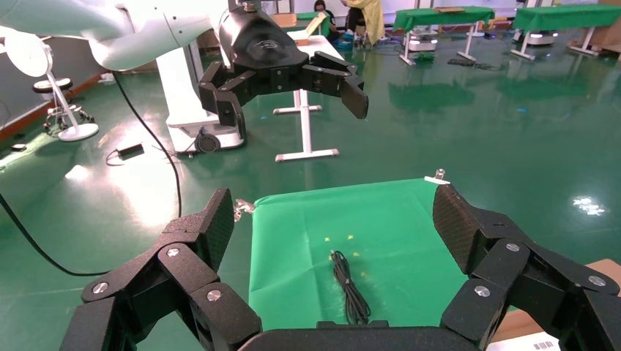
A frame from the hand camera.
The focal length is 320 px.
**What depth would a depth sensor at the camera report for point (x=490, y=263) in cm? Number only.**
9

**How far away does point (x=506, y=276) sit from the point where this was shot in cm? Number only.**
9

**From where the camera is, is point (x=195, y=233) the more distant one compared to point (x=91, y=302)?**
yes

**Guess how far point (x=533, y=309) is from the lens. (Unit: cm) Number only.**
10

